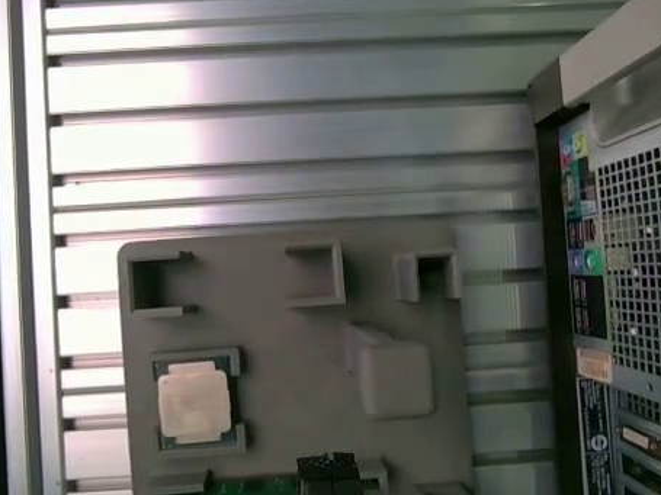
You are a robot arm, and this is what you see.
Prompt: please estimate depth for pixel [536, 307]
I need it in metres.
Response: about 0.388 metres

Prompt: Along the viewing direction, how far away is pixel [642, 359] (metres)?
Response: about 0.302 metres

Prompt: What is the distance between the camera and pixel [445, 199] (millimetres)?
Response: about 388 millimetres

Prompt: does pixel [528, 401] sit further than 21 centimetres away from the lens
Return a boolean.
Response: true

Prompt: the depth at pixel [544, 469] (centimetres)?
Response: about 38.2 centimetres

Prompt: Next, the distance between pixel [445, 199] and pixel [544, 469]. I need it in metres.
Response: about 0.189 metres

